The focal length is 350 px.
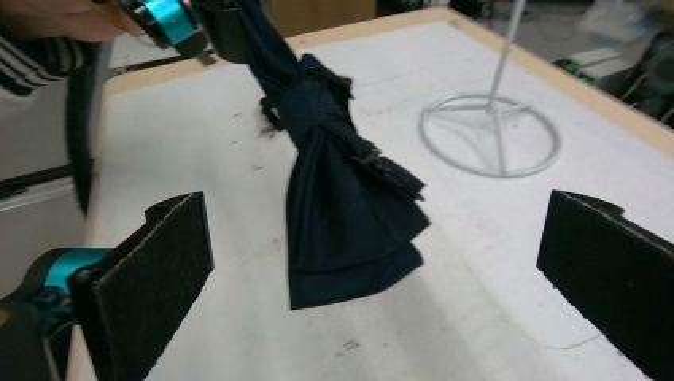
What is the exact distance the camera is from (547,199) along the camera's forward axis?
293 mm

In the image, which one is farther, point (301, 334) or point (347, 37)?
point (347, 37)

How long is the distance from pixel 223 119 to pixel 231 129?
22 mm

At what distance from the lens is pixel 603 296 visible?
6.8 cm

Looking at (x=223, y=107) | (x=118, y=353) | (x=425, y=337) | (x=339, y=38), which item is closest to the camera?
(x=118, y=353)

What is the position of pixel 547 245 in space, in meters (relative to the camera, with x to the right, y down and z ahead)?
(0.049, 0.013, 0.080)

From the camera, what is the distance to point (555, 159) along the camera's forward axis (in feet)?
1.052

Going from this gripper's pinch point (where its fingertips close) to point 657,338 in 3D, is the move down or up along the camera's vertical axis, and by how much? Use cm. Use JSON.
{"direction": "down", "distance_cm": 1.9}

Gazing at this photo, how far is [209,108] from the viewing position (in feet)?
1.353

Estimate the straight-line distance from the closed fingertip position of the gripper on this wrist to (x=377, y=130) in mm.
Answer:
266

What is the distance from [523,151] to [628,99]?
131.3 cm

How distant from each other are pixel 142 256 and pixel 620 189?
0.365 meters

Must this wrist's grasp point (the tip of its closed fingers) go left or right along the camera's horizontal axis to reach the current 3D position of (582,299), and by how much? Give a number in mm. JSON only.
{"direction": "right", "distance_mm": 44}

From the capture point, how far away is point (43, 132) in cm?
155.9

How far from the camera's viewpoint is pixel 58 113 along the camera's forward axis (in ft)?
5.456

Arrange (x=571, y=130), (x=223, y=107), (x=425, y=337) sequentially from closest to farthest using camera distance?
1. (x=425, y=337)
2. (x=571, y=130)
3. (x=223, y=107)

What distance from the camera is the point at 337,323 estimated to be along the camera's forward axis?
0.229 m

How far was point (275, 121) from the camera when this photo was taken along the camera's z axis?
373mm

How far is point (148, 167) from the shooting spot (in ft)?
1.133

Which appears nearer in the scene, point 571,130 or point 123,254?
point 123,254

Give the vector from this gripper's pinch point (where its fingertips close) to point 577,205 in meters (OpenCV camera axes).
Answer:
(0.041, -0.003, -0.041)

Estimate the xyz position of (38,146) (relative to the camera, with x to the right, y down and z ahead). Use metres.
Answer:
(-1.291, -0.186, 1.485)

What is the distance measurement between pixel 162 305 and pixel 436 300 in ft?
0.665

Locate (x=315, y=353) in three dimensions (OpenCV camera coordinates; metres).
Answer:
(-0.013, 0.103, 0.216)

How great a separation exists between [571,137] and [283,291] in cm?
31.8

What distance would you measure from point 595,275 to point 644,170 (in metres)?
0.331

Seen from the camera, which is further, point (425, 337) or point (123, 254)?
point (425, 337)
